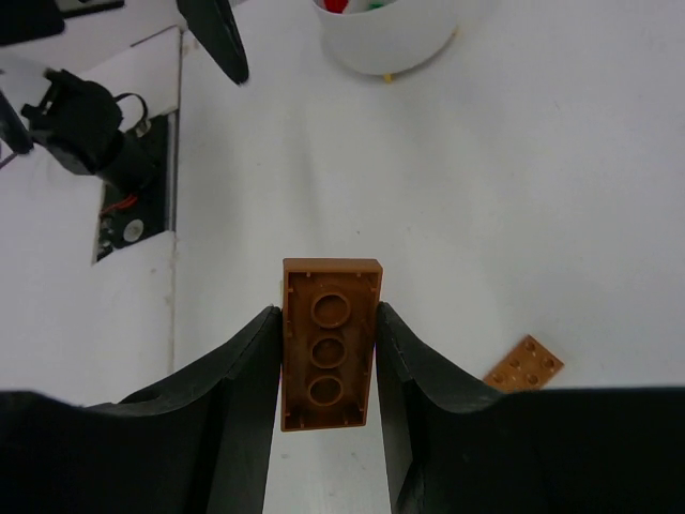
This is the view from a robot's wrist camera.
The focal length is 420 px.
How far is point x=547, y=39 away from point x=368, y=79? (in cm)
Answer:
18.6
Figure out whether point x=468, y=401 or point x=559, y=106 is nearer the camera.
Answer:
point x=468, y=401
Can you tell if point x=623, y=285 is more than 10 centimetres away from the camera? Yes or no?
Answer:
yes
What is the range offset of point x=547, y=39 behind point x=351, y=304? (in cm)
Answer:
27.5
Report the point-to-point distance between point x=468, y=401 and point x=230, y=287. (in cm)
Answer:
39.1
Is point x=230, y=287 less than 100 centimetres away from where the picture was taken? Yes or no?
Answer:
yes
What's the range from the camera to point x=368, y=79? (in cm)
Answer:
48.0
